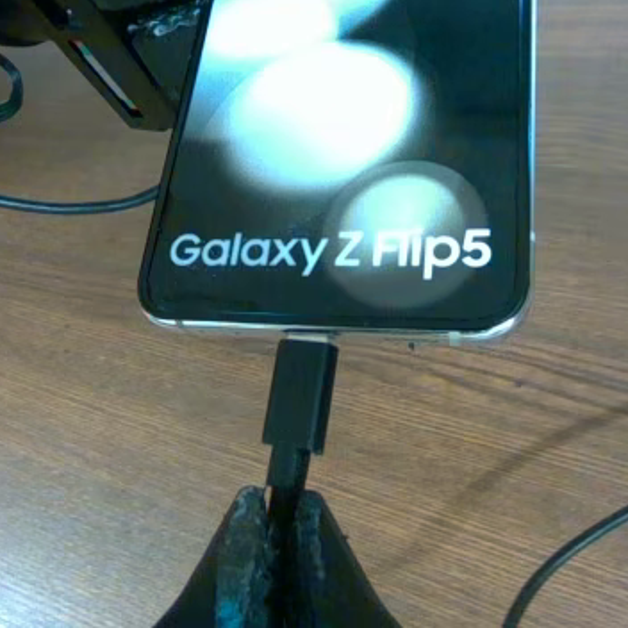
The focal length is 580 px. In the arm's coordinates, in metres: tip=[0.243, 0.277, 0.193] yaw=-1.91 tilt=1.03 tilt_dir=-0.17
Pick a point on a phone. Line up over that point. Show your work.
Phone: at (341, 225)
Where the gripper would land: (411, 623)
Gap right in the picture ~ 0.017 m (measured parallel to the ground, though from here the point appears left of the landing spot)
Gap up in the picture ~ 0.030 m
Picture right, in the arm's axes = (cos(yaw), sin(yaw)) = (cos(-1.91), sin(-1.91)) = (-0.333, -0.943)
Picture up, in the arm's axes = (-sin(yaw), cos(yaw)) = (0.943, -0.333)
Move = gap right * picture right + gap up * picture up = 0.017 * (-0.333, -0.943) + 0.030 * (0.943, -0.333) = (0.023, -0.026) m
New position = tip + move = (0.243, 0.277) + (0.023, -0.026) = (0.266, 0.251) m
Length of the move = sqrt(0.023**2 + (-0.026)**2) = 0.035 m
Lined up before moving (within 0.02 m)? 0.035 >= 0.02, so no
